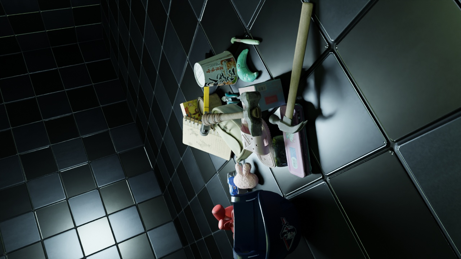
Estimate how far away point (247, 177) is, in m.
1.234
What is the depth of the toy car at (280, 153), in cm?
100.6
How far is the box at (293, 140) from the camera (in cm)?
93.5
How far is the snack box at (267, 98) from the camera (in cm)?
96.9
